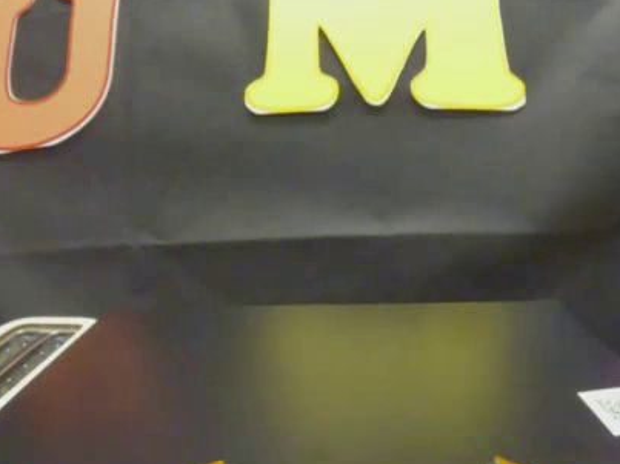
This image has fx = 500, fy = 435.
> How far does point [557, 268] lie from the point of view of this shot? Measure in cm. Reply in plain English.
Relative to the camera, point [557, 268] sits at a depth of 60.5 cm.
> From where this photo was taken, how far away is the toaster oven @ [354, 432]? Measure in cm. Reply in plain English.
The toaster oven @ [354, 432] lies at roughly 19.0 cm from the camera.
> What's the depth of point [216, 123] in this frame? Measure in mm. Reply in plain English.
The distance from the camera to point [216, 123] is 620 mm.
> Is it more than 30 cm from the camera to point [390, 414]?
No
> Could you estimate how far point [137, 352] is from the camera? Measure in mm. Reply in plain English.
From the viewpoint of this photo, point [137, 352] is 274 mm away.
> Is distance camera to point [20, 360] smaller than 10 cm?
No
